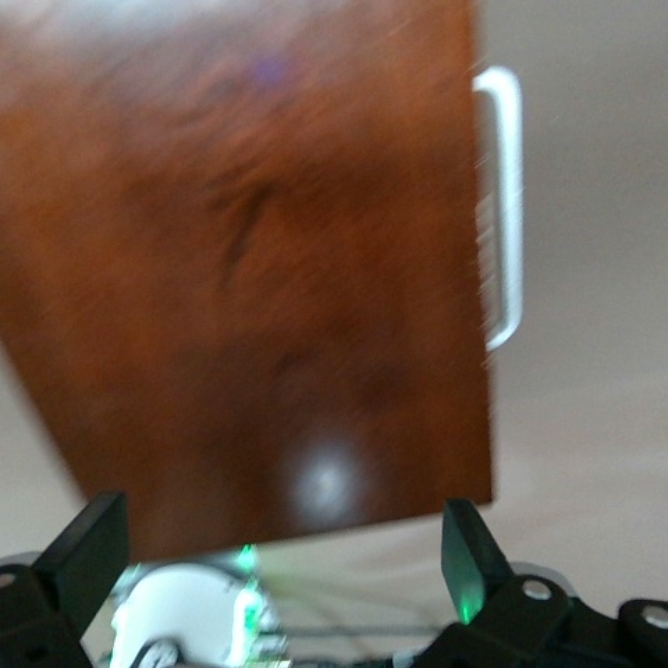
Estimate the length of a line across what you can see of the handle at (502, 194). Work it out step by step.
Actual span ~ 24.0 cm
Opposite edges: (496, 67), (510, 335)
Span in the image = sqrt((510 - 496)**2 + (335 - 67)**2) = 268 px
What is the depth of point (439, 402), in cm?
31.0
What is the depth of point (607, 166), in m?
0.452
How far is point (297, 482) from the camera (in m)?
0.335
